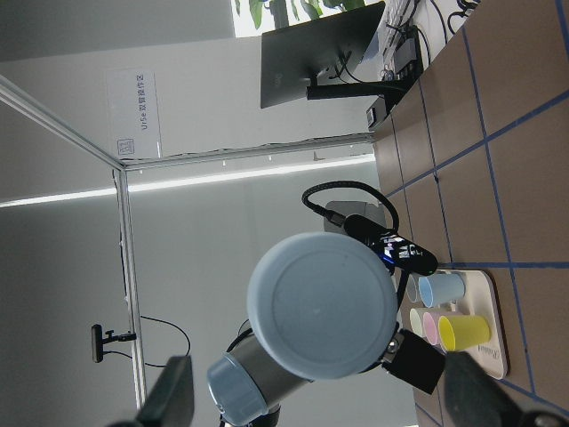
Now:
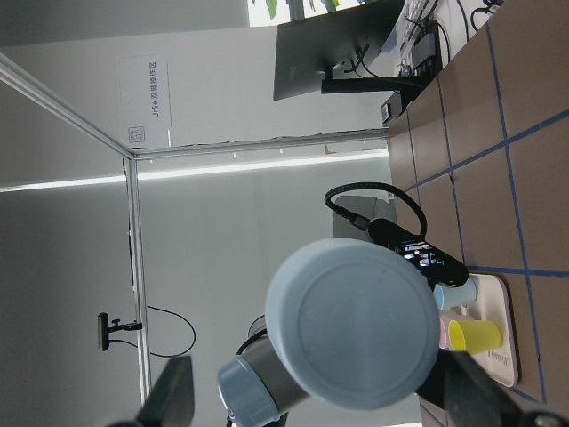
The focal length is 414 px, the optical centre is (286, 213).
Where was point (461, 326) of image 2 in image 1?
[450, 321]
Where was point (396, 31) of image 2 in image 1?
[378, 37]
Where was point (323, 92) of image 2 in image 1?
[309, 98]
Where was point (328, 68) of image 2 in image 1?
[313, 75]
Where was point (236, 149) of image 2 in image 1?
[225, 157]
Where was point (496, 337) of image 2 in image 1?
[485, 331]
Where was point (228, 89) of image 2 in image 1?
[217, 99]
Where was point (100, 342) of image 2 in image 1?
[94, 354]
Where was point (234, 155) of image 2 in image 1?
[223, 163]
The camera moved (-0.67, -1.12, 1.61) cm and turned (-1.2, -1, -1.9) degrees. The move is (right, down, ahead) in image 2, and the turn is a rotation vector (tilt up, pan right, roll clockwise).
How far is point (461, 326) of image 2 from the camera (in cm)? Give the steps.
Match in image 1: (450, 321)
Lens distortion: small
With the camera's turn undone = (450, 321) rotated by (1.2, 1, 1.9) degrees = (454, 318)
Parallax in y = 318 - 326 = -8 px, too small to triangulate
Depth ≈ 85.6 cm
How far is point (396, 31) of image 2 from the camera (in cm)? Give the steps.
Match in image 1: (378, 37)
Lens distortion: small
With the camera's turn undone = (378, 37) rotated by (1.2, 1, 1.9) degrees = (393, 29)
Parallax in x = 393 - 396 = -3 px, too small to triangulate
Depth ≈ 136.5 cm
